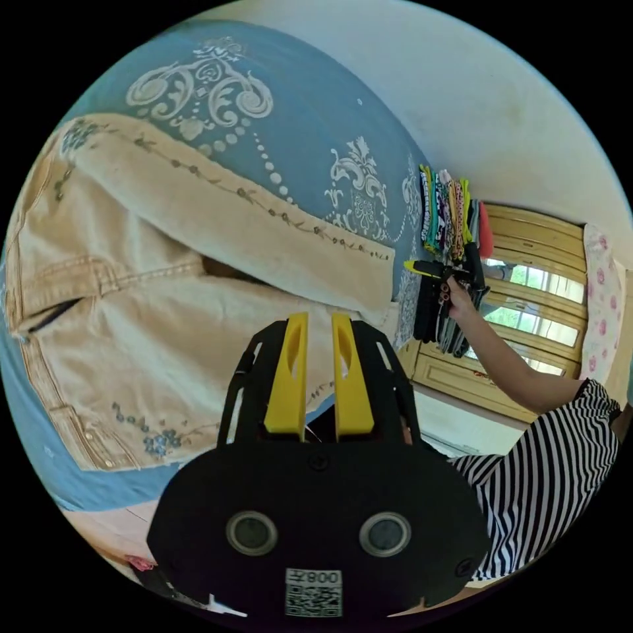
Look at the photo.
### please estimate depth for point <417, 213>
65.1 cm

### please estimate depth for point <315, 476>
4.3 cm

### please estimate depth for point <388, 256>
50.0 cm

### please estimate depth for point <399, 219>
53.2 cm

### please estimate depth for point <337, 182>
30.2 cm

